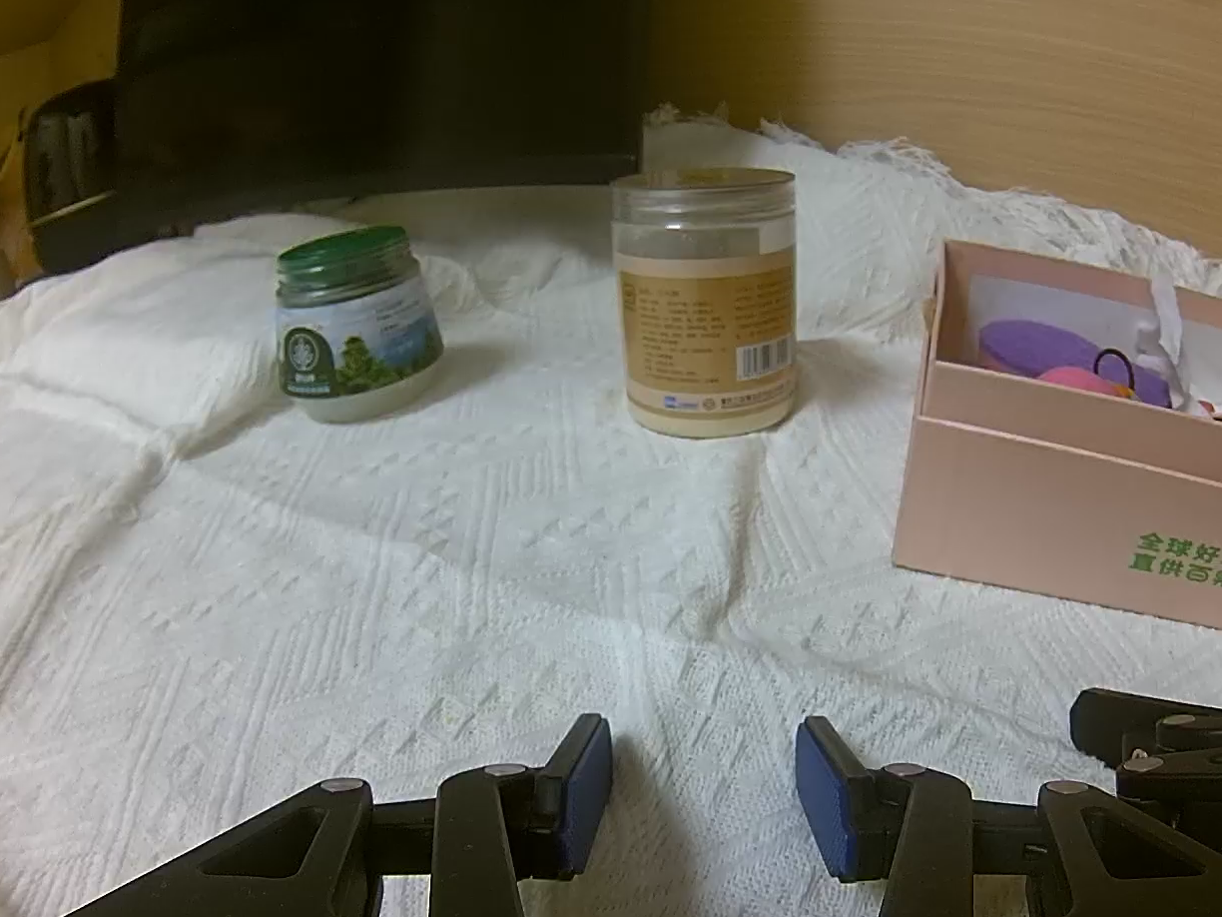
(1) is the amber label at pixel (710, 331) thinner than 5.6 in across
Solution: Yes.
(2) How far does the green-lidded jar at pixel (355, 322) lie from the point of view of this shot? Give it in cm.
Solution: 28.9 cm.
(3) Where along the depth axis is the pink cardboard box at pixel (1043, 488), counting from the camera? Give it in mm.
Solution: 188 mm.
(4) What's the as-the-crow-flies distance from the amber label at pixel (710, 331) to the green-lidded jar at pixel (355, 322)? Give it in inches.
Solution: 6.2 in.
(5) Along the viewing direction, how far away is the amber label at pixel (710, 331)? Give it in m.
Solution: 0.265 m.
